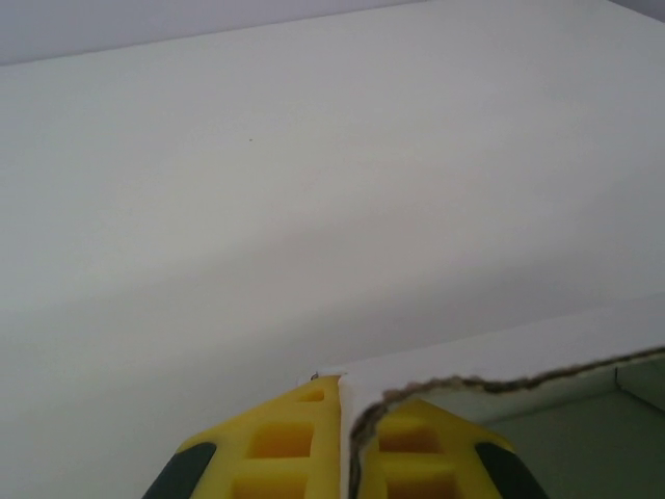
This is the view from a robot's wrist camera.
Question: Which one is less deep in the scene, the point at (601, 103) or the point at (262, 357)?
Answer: point at (262, 357)

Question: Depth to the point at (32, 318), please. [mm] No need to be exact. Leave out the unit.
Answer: 211

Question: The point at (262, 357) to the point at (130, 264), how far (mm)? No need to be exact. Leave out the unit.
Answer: 101

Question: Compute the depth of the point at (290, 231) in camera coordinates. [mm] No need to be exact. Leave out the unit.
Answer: 263

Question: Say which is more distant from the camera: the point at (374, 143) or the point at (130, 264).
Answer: point at (374, 143)

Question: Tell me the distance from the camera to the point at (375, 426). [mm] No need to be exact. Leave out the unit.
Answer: 68

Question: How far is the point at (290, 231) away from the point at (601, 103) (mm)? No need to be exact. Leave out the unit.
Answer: 342

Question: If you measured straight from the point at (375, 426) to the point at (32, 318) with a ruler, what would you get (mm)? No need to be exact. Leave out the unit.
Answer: 217

